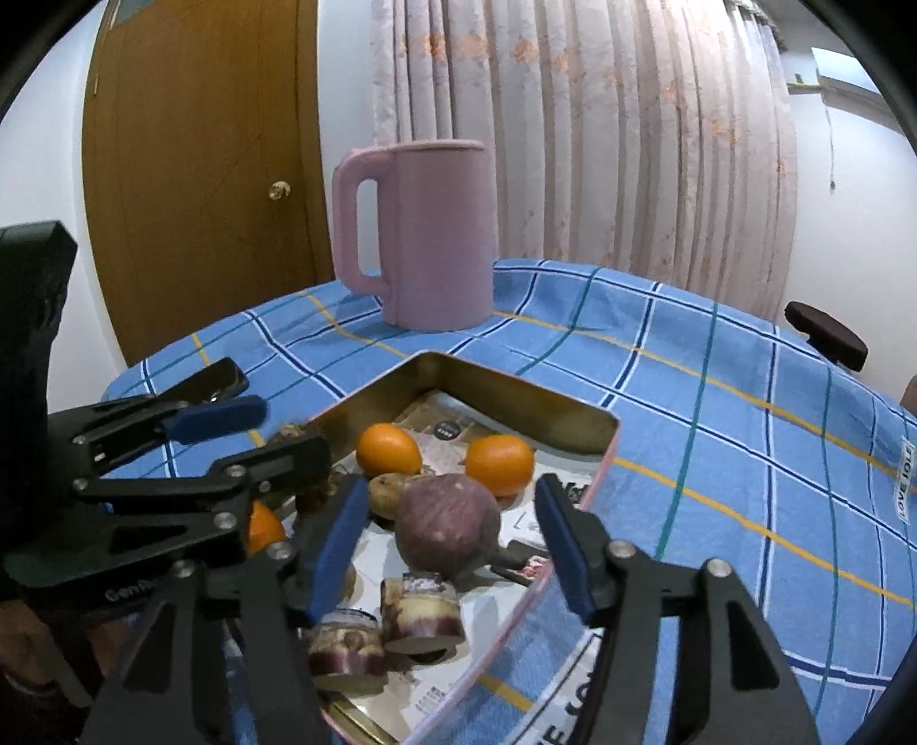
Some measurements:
In image pixels, stepping by dx = x of the fruit at (265,529) minus x of the mug moves you which way, left or right?

Left

Does moving the fruit at (265,529) to the image centre require decreasing its x-coordinate?

No

At the same distance, could all of the orange at (387,449) be captured in a frame sized to just contain the mug?

Yes

At the same range, which of the orange at (387,449) or the mug would return more points to a depth camera?

The mug

If you swept your eyes down from the top edge of the picture, which of the mug or the fruit at (265,529) would you come to first?

The mug

If a grayscale depth render shows close things white and distant things black, which would be blacker, the fruit at (265,529) or the mug?

The mug

